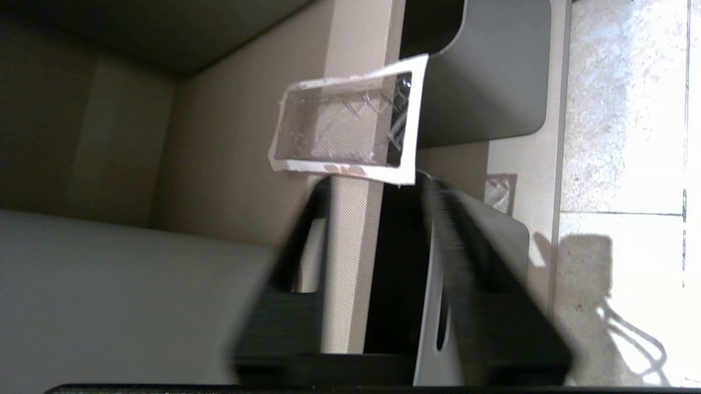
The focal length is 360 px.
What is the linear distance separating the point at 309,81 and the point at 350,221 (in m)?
0.123

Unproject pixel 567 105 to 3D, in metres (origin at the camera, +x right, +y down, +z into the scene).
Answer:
(0.347, -0.152, 0.561)

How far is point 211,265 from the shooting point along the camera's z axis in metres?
0.212

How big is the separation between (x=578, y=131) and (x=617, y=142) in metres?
0.054

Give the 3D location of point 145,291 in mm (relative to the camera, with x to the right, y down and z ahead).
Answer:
(-105, 47, 182)

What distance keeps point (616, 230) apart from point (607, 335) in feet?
0.472

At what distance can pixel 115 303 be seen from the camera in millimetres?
172

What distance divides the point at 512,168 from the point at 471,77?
0.758 ft

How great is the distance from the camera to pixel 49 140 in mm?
450

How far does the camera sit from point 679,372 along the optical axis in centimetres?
42.2

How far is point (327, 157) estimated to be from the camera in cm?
27.9

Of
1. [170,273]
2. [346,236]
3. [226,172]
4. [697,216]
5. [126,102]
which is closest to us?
[170,273]

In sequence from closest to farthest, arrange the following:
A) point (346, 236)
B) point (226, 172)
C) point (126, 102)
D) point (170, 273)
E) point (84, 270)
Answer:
1. point (84, 270)
2. point (170, 273)
3. point (346, 236)
4. point (226, 172)
5. point (126, 102)

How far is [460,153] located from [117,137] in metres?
0.537

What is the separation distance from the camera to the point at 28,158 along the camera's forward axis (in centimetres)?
43.7

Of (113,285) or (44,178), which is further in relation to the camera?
(44,178)

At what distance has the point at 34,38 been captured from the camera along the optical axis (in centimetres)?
43.6

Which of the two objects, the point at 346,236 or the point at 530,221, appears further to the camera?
the point at 530,221

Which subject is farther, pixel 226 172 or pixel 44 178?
pixel 44 178

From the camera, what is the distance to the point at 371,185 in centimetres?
24.8

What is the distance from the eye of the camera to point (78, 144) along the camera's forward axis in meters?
0.469

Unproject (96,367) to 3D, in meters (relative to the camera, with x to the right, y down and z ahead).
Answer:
(-0.118, 0.078, 0.165)

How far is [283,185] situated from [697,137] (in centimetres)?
52.4
